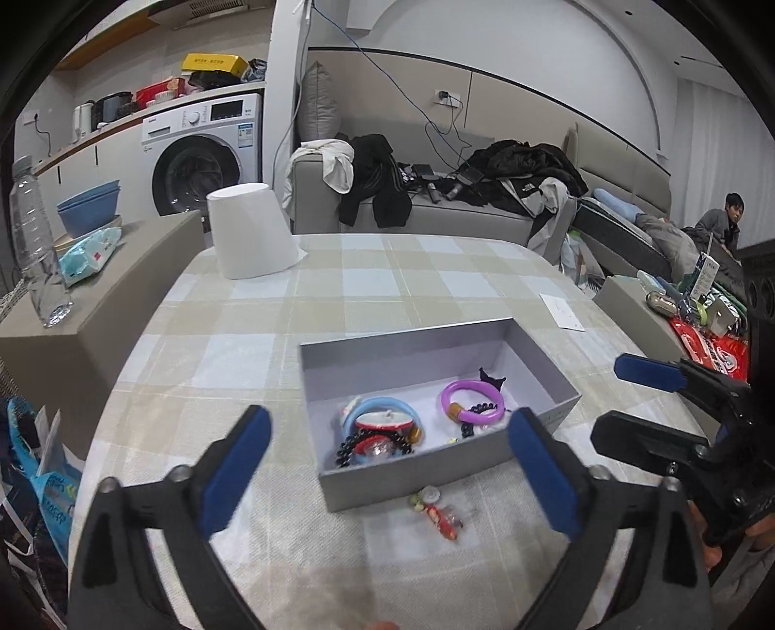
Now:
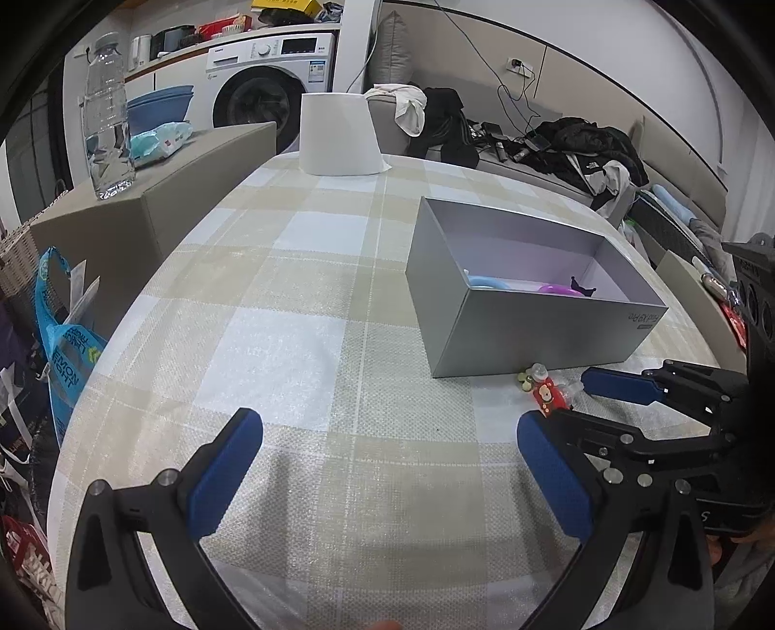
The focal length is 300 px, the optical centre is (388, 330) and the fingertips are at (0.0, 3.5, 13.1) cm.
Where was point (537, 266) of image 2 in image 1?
[439, 366]
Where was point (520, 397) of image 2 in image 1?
[413, 518]
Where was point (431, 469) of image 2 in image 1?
[330, 589]
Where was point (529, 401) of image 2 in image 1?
[421, 520]
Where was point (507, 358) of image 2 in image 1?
[399, 486]
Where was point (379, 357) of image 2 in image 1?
[282, 499]
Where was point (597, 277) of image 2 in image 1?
[509, 362]
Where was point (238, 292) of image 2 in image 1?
[167, 440]
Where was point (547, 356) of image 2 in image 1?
[437, 478]
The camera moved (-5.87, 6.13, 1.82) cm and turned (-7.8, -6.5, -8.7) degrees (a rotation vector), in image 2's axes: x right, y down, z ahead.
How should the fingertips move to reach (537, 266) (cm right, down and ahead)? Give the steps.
In image 1: (439, 366)
Lens distortion: too large to triangulate
Estimated depth ≈ 23.0 cm
Right of the camera ≈ 12.9 cm
Down from the camera ≈ -5.5 cm
From the fingertips = (right, down, depth) - fingertips = (12.9, -5.5, 23.0) - (0.0, 3.5, 13.1) = (12.9, -9.0, 9.9) cm
If I closed now, would that point be between the fingertips? no
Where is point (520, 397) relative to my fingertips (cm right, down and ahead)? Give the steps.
In image 1: (413, 518)
Lens distortion: too large to triangulate
Estimated depth ≈ 16.0 cm
Right of the camera ≈ 7.8 cm
Down from the camera ≈ 3.9 cm
From the fingertips = (right, down, depth) - fingertips = (7.8, 3.9, 16.0) - (0.0, 3.5, 13.1) = (7.8, 0.4, 2.9) cm
If I closed now, would that point be between the fingertips? no
